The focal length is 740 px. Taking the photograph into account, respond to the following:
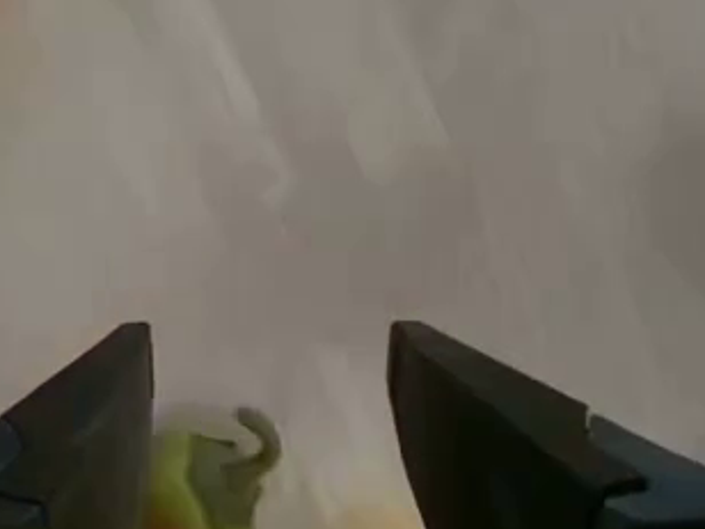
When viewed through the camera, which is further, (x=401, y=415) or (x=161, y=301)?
(x=161, y=301)

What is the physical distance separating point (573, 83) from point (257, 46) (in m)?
0.081

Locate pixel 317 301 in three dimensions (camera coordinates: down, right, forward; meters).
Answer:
(0.010, -0.010, 0.204)

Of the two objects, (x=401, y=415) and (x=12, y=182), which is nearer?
(x=401, y=415)

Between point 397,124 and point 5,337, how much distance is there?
0.132 metres

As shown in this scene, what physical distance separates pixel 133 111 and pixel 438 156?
85 millimetres

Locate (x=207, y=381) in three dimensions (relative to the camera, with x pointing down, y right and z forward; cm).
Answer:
(3.3, -4.2, 20.9)

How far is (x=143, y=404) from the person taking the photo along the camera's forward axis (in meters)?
0.088

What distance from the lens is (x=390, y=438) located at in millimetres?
206

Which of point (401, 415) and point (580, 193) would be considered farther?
point (580, 193)

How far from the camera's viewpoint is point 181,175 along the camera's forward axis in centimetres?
20.5

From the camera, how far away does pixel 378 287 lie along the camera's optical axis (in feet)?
0.664

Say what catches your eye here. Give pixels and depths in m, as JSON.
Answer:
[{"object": "chili pepper", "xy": [200, 514], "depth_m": 0.191}]

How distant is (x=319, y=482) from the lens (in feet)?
0.685

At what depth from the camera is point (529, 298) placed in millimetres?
199

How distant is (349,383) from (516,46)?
0.097 meters

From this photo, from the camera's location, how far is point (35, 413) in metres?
0.071

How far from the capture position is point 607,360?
7.82 inches
